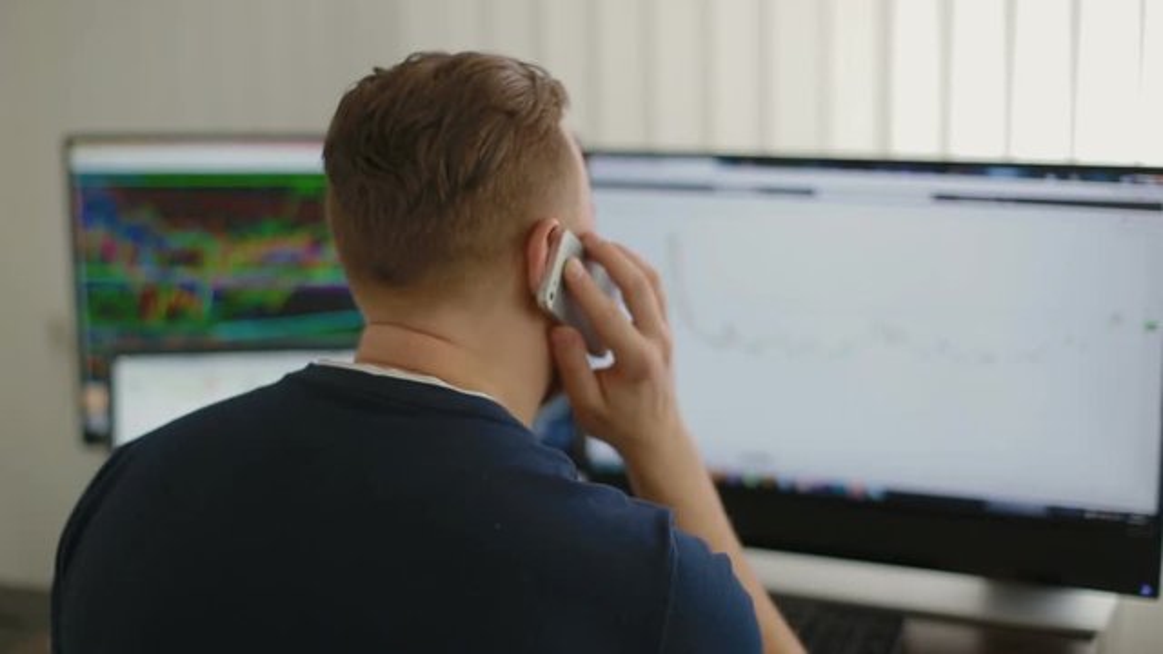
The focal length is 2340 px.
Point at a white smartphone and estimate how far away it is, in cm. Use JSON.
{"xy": [562, 295], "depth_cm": 163.5}
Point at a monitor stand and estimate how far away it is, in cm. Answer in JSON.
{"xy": [936, 593], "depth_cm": 217.0}
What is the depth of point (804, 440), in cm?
208.7
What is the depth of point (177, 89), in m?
2.595
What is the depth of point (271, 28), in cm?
253.8
